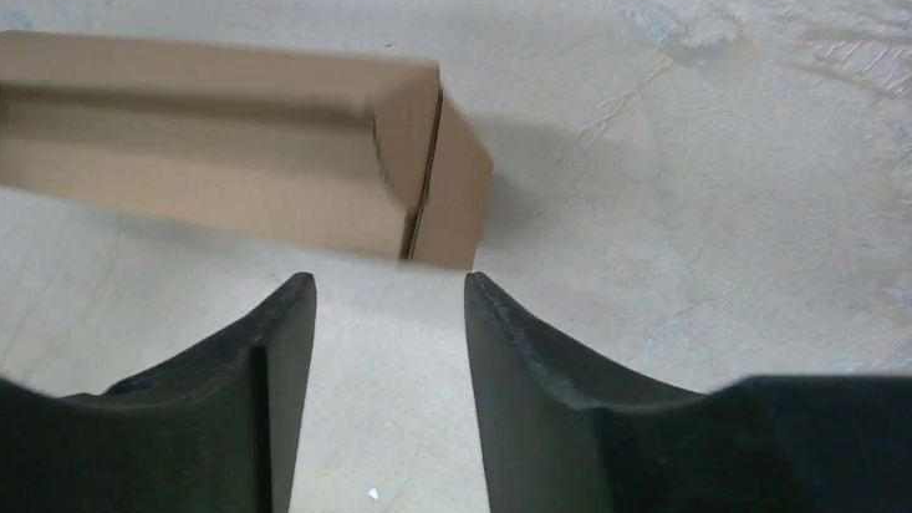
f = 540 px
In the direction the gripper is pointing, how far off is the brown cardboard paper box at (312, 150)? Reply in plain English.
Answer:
The brown cardboard paper box: 0.032 m.
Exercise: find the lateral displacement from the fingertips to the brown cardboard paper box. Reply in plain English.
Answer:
Approximately 0.022 m to the left.
